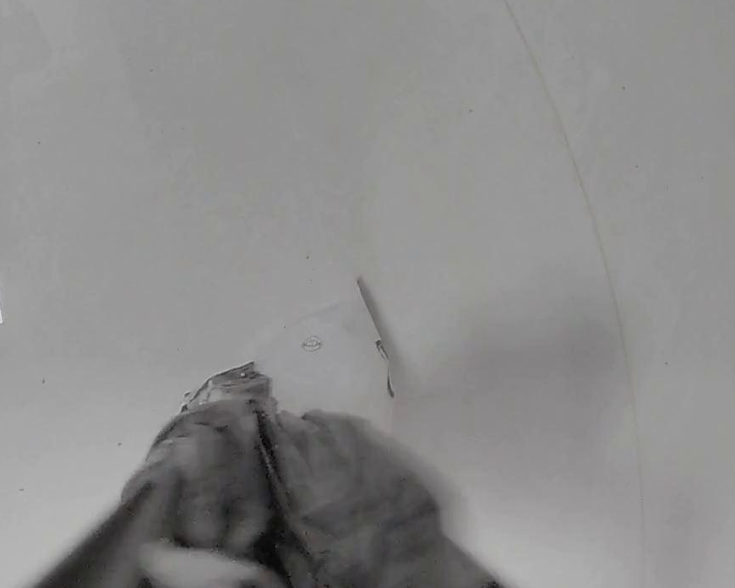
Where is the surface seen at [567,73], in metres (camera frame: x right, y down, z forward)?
(0.152, -0.154, 0.293)

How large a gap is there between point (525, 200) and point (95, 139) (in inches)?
9.60

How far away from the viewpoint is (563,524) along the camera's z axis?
258 millimetres

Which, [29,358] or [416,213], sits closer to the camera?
[29,358]

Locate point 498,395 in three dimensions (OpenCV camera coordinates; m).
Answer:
(0.073, 0.056, 0.245)

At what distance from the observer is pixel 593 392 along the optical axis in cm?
27.1

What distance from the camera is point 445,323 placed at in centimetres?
23.6

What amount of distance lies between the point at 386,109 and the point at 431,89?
0.04m

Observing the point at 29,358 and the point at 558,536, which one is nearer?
the point at 29,358

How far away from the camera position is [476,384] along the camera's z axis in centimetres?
24.0

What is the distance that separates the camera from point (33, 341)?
0.534ft

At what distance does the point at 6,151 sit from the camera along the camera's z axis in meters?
0.16

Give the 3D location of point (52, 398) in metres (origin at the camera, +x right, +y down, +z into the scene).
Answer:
(-0.140, 0.052, 0.164)

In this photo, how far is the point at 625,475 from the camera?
0.918ft

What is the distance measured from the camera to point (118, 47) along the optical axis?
185 millimetres

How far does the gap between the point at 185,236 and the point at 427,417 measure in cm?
15.2

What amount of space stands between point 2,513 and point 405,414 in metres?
0.20

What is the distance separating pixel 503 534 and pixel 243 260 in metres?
0.21

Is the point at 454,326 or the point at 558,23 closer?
the point at 454,326

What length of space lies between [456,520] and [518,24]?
0.32 meters

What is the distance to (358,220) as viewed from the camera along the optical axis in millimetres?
223

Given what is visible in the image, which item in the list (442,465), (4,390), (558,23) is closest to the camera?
(4,390)

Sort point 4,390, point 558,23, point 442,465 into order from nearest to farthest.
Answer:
point 4,390, point 442,465, point 558,23
